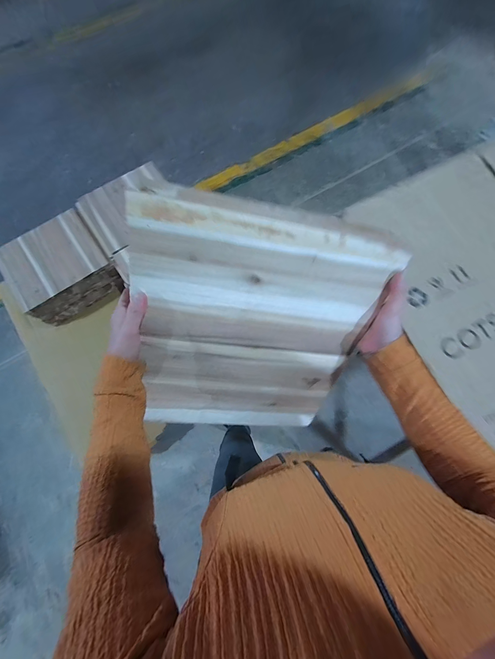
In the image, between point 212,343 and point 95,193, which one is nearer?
point 212,343

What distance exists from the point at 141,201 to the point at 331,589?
35.4 centimetres

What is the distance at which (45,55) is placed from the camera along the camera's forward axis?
1605 mm

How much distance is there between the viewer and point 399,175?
1.586m

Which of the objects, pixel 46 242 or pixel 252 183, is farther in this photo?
pixel 252 183

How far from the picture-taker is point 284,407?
0.511 m

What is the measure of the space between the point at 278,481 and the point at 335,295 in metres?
0.243

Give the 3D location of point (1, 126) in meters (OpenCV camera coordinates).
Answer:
(-1.472, -1.218, 1.557)

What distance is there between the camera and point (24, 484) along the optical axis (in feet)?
3.763

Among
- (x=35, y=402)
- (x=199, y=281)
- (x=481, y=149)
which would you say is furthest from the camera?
(x=35, y=402)

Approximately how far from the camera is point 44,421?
128.9 cm

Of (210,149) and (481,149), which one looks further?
(210,149)

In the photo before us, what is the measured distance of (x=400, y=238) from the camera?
609mm

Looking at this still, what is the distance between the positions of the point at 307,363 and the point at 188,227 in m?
0.288

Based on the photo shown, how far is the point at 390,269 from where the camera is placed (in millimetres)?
344

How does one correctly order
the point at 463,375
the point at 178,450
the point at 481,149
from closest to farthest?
the point at 463,375 < the point at 481,149 < the point at 178,450

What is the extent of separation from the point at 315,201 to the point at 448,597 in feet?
5.720

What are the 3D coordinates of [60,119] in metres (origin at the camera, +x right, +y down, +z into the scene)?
(-1.166, -1.312, 1.620)

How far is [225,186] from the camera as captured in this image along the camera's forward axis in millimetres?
1644

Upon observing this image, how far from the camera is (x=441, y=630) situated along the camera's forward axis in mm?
143

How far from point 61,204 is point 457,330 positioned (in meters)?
2.081

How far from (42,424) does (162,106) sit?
76.60 inches

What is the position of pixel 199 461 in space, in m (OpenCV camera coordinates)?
(-0.222, 0.614, 1.202)
